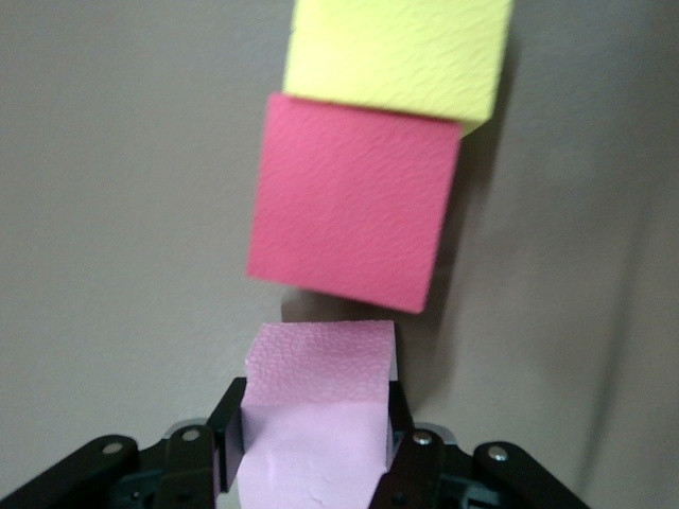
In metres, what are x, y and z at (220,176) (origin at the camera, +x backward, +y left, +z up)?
(-0.188, 0.056, 0.038)

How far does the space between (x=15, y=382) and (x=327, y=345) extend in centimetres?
18.7

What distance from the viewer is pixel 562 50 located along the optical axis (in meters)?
0.162

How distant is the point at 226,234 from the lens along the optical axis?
193mm

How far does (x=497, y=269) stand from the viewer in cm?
18.2

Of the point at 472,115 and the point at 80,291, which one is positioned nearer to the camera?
the point at 472,115

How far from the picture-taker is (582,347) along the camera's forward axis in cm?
18.4

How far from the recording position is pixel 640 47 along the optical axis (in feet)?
0.520

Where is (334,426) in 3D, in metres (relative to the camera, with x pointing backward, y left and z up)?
(-0.136, 0.003, -0.056)

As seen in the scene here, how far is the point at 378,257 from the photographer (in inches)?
5.10

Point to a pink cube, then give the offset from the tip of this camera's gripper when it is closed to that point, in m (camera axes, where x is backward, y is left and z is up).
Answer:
(318, 366), offset (0.012, -0.001, 0.023)

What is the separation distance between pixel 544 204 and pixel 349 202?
9.6cm

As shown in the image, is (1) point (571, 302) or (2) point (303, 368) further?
(1) point (571, 302)

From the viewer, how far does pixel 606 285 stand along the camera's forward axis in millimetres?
177

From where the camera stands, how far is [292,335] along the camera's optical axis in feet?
0.557

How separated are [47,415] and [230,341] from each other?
0.393ft

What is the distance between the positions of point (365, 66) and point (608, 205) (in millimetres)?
123

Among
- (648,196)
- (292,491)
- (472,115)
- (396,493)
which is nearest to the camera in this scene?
(396,493)
